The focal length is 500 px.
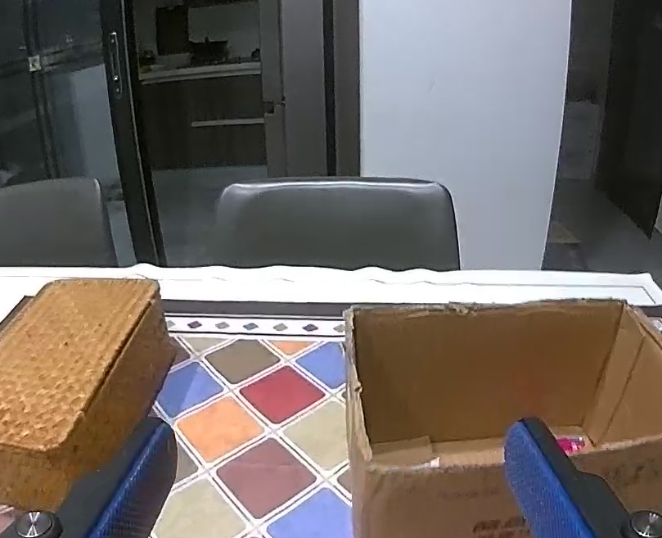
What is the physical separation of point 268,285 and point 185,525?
0.388m

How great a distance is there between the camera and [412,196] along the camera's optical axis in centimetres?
74.3

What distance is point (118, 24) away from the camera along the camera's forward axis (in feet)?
4.369

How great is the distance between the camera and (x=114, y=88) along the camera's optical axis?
4.699 feet

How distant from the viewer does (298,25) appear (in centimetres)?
139.3

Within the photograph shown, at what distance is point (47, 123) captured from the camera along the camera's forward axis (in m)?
1.530

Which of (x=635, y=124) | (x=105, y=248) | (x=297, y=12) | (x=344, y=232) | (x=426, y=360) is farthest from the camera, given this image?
(x=635, y=124)

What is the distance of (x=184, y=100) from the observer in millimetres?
3256

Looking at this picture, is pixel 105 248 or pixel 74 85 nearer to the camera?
pixel 105 248

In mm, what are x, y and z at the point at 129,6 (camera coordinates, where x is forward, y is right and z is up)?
(1355, -639, 836)

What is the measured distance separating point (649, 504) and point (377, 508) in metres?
0.193

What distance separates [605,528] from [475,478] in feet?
0.580

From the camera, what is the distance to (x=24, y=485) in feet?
1.085

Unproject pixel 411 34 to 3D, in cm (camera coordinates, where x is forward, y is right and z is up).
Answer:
(123.5, 21.1, 62.8)

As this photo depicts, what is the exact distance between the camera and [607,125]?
9.925ft

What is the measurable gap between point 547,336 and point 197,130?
3329 mm

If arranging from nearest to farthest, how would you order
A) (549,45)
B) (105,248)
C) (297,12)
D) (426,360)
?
(426,360) → (105,248) → (549,45) → (297,12)

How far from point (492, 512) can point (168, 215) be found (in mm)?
2734

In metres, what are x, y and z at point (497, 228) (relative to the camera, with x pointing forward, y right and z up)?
(1.485, 0.508, 0.128)

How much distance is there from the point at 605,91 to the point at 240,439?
140.58 inches

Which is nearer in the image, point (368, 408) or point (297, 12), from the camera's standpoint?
point (368, 408)

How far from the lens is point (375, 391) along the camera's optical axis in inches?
15.33

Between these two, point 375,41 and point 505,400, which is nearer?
point 505,400
